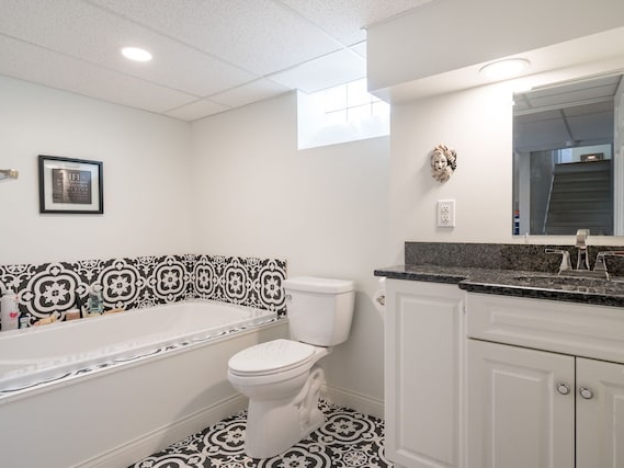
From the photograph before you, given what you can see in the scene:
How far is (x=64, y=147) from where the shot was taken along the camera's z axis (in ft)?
8.92

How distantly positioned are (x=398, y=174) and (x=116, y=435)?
6.37 ft

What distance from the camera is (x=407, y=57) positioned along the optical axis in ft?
5.71

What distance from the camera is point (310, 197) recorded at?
2652mm

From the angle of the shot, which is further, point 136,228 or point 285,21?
point 136,228

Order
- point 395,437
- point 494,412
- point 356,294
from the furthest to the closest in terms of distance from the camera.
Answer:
point 356,294 → point 395,437 → point 494,412

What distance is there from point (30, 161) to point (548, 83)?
3.02 metres

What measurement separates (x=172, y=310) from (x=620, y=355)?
2.89 metres

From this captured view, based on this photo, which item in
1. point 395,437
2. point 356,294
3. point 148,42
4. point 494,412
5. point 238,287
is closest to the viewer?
point 494,412

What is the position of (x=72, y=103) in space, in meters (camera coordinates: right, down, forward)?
(-1.67, -0.91, 2.75)

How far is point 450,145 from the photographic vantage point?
1862 millimetres

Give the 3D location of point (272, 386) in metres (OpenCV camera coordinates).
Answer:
(-0.19, 0.75, 1.91)

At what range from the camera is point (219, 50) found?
6.86 ft

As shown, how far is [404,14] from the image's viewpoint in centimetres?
174

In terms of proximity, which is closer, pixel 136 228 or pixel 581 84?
pixel 581 84

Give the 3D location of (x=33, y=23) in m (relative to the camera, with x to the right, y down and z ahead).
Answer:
(-1.29, -0.98, 1.82)

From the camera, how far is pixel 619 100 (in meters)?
1.50

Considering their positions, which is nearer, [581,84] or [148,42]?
[581,84]

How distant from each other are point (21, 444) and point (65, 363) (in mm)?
343

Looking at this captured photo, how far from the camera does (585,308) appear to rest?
116cm

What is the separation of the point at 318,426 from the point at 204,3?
2.25 meters

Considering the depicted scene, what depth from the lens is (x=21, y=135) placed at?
2.53m

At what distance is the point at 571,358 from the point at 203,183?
117 inches
